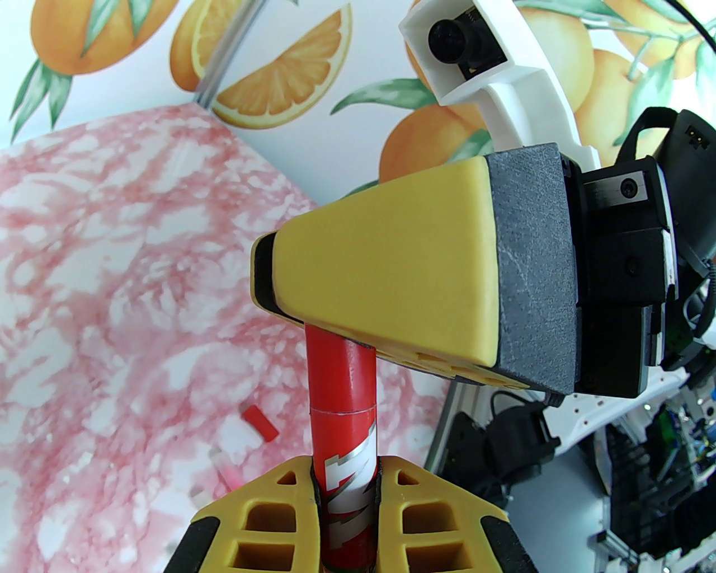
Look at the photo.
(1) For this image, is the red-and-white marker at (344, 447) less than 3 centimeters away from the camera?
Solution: No.
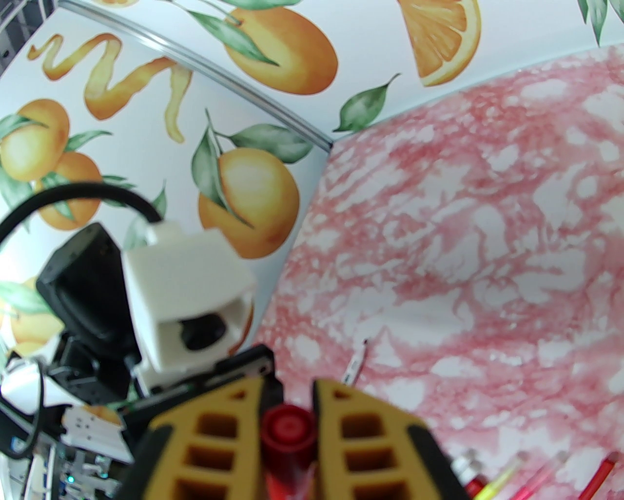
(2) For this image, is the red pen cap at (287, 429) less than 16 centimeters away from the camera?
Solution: Yes.
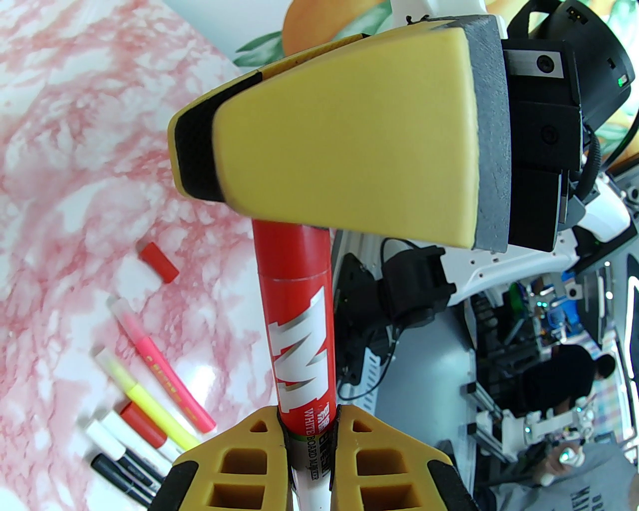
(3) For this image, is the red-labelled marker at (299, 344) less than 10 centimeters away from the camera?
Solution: Yes.
